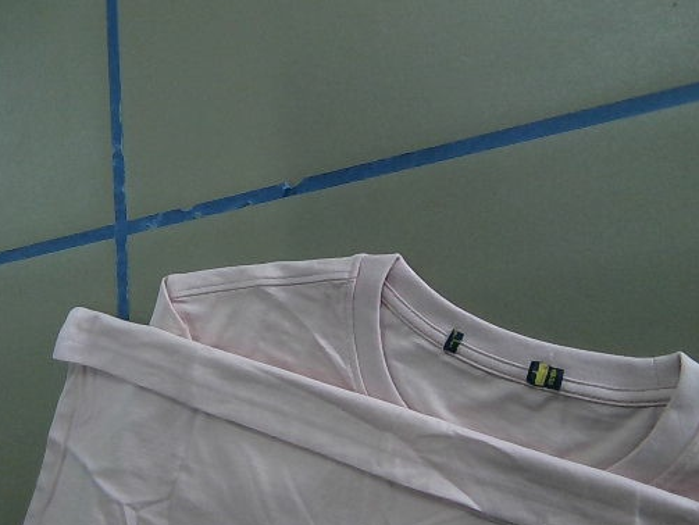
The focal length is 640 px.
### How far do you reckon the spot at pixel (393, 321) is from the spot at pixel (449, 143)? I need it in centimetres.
10.8

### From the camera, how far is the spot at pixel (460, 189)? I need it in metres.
0.368

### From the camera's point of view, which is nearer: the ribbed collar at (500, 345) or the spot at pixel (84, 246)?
ribbed collar at (500, 345)

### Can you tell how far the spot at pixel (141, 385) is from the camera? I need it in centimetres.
40.6

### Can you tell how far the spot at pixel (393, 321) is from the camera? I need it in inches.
14.3

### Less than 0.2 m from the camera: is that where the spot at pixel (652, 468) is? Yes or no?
No.

